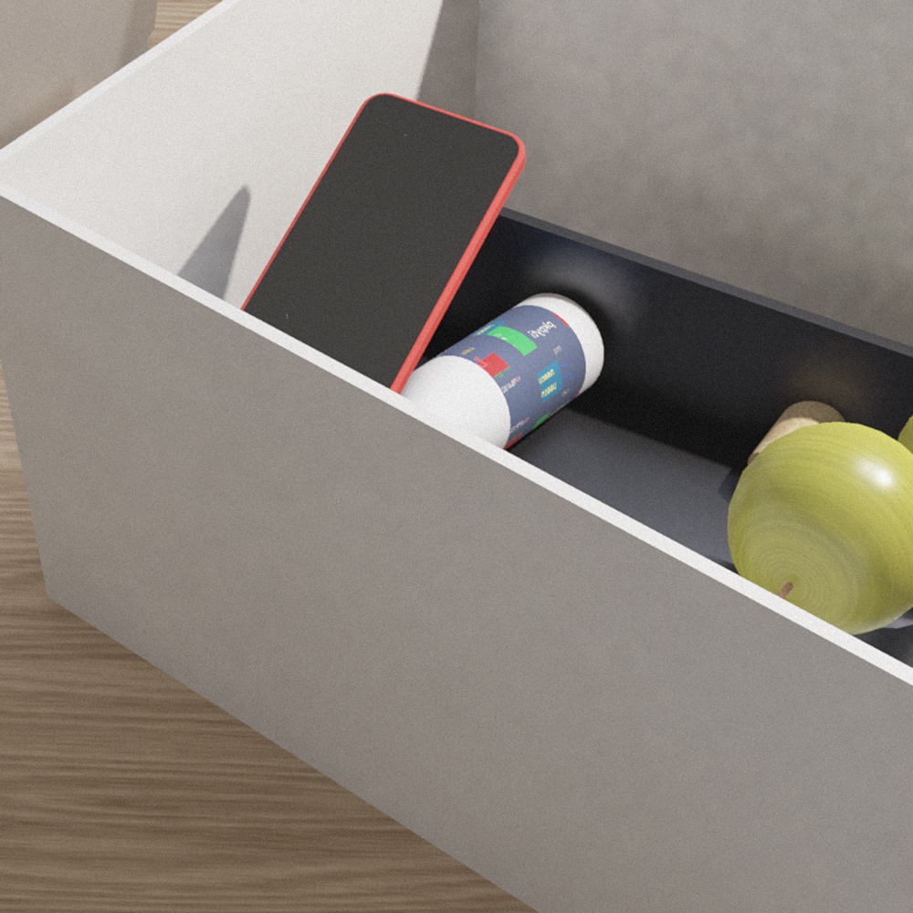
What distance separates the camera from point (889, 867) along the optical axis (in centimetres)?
54.0

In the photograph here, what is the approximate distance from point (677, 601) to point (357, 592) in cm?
14.0

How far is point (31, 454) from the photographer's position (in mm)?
711

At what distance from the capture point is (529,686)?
0.598m

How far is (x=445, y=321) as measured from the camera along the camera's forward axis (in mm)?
823

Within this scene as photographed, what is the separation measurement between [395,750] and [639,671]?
14.9cm

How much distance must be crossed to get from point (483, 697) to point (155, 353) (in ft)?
0.512

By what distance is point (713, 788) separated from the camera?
57.0cm

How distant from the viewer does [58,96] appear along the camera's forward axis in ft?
3.054

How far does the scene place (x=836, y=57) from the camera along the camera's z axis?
2.455 ft

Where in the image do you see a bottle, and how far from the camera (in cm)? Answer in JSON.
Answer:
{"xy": [512, 370], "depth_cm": 73.6}

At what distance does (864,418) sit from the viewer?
76.8 centimetres

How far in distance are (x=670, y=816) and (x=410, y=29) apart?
0.376m

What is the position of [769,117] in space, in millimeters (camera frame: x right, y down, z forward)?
(131, -142, 786)

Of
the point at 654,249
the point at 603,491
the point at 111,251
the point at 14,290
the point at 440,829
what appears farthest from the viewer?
the point at 654,249

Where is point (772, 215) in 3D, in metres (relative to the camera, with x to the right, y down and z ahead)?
(0.138, -0.105, 0.817)

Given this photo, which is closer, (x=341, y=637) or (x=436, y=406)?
(x=341, y=637)

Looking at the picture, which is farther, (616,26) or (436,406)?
(616,26)
